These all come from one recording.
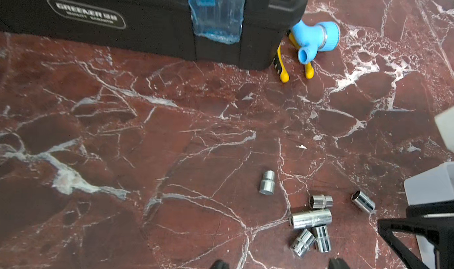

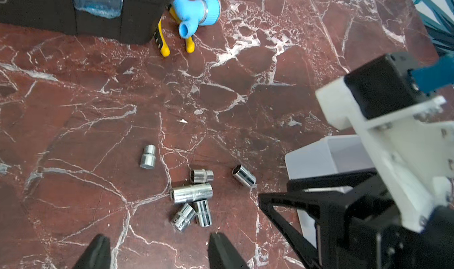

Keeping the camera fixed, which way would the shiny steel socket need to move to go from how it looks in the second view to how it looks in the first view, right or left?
Right
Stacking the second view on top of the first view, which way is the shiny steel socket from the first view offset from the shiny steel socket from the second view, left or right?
Right
